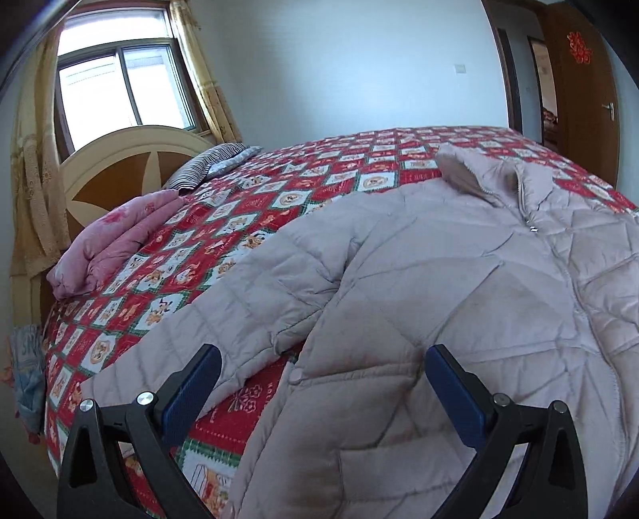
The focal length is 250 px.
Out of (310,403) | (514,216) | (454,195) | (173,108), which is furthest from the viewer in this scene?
(173,108)

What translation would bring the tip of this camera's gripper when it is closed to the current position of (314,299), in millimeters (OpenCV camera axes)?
(-6, -13, 91)

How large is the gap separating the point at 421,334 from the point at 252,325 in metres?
0.156

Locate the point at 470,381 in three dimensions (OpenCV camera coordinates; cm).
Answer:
(5.4, 3.8, 7.1)

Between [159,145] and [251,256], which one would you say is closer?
[251,256]

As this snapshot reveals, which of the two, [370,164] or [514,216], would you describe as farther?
[370,164]

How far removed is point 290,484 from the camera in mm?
89

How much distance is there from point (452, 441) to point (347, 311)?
0.108 metres

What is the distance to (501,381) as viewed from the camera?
0.091 m

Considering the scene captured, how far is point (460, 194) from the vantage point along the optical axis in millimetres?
300

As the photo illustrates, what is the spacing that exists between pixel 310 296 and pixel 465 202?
247 millimetres

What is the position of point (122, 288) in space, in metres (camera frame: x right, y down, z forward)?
(-0.432, 0.030, 0.401)

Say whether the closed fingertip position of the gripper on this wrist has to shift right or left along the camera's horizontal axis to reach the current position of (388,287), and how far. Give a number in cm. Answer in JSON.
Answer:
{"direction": "right", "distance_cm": 4.6}

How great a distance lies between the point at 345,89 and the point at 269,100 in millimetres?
723

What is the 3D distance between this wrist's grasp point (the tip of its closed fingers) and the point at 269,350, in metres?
0.088

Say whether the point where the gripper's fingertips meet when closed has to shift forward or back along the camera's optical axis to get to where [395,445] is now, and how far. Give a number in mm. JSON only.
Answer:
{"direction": "back", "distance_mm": 38}

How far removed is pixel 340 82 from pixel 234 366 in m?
2.285

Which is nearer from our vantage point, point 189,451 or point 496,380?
point 496,380

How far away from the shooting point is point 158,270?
15.52 inches

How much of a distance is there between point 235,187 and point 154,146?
0.955m

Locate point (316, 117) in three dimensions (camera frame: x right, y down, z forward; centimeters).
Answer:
(-5.3, -143.7, 190.4)

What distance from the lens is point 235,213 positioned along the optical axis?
535 millimetres

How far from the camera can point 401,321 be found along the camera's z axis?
0.461 ft

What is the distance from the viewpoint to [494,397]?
60mm

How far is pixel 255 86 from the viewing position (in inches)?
69.85

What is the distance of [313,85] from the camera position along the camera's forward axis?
1.706 meters

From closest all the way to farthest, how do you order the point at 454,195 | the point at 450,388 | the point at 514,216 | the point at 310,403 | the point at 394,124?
1. the point at 450,388
2. the point at 310,403
3. the point at 514,216
4. the point at 454,195
5. the point at 394,124
